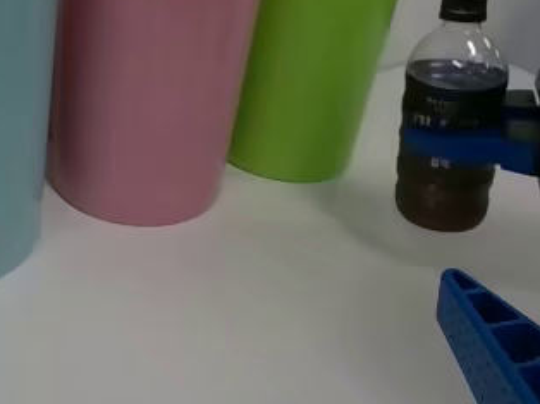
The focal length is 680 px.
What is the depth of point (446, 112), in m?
0.474
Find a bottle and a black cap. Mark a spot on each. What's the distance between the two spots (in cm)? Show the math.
Bottle: pixel (456, 73), depth ≈ 47.9 cm
Black cap: pixel (454, 0), depth ≈ 49.6 cm
Gap in the image plane ≈ 5.4 cm
Depth gap = 49.6 - 47.9 = 1.7 cm
Total distance = sqrt(gap in the image plane^2 + depth gap^2) = sqrt(5.4^2 + 1.7^2) = 5.7 cm
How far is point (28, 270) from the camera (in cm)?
44.4
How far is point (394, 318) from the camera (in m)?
0.446
